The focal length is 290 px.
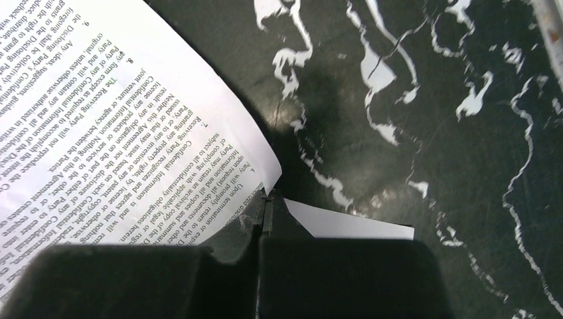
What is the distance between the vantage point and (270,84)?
0.473 feet

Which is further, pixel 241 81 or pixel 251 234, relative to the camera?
pixel 241 81

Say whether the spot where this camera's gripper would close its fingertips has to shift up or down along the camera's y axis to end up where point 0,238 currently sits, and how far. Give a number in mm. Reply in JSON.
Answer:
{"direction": "down", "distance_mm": 19}

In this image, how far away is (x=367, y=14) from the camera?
134mm

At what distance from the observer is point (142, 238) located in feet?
0.480

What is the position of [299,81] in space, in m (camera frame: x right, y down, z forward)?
(0.008, -0.040, 0.143)

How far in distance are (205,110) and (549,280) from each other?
0.201 metres

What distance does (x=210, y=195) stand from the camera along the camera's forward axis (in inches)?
5.80

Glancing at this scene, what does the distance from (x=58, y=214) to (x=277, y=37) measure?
0.138 meters

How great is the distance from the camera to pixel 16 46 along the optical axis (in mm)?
132

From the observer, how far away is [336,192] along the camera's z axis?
0.499ft

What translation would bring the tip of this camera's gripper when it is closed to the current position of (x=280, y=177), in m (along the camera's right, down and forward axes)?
(0.007, -0.010, 0.003)

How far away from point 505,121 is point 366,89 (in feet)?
0.228

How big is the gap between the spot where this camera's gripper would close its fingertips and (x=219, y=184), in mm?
25

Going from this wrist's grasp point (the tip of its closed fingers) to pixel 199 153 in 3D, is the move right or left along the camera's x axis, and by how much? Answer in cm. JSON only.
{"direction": "left", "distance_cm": 3.3}

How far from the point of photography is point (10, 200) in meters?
0.137

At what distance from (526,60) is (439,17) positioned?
4.5cm

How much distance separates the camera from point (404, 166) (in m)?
0.147

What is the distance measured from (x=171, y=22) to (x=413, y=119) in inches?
5.10

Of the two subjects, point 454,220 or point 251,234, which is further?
point 454,220

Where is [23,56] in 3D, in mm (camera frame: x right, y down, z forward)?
(-120, -49, 133)

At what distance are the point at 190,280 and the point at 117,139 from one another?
13.0cm

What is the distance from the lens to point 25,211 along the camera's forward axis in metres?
0.138

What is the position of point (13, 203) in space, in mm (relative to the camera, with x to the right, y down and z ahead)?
(-130, 20, 137)

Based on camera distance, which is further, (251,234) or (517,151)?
(517,151)
